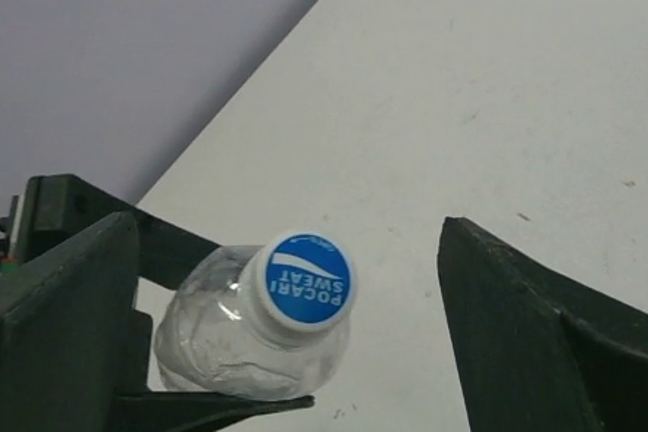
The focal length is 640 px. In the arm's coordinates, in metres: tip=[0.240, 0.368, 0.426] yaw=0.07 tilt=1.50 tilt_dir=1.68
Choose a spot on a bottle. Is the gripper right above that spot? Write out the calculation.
Bottle: at (263, 324)
Going straight down, the gripper lands at: (328, 269)
Gap right in the picture ~ -0.019 m
Gap up in the picture ~ -0.012 m
Picture right, in the arm's axes = (cos(yaw), sin(yaw)) = (cos(0.07), sin(0.07)) = (0.998, 0.070)
Picture up, in the arm's axes = (-sin(yaw), cos(yaw)) = (-0.070, 0.998)
Move = gap right * picture right + gap up * picture up = -0.019 * (0.998, 0.070) + (-0.012) * (-0.070, 0.998) = (-0.018, -0.013) m
New position = tip + move = (0.240, 0.368) + (-0.018, -0.013) = (0.222, 0.355) m
Length of the move = sqrt((-0.018)**2 + (-0.013)**2) = 0.022 m
Lined up (within 0.02 m)? 0.022 >= 0.02, so no
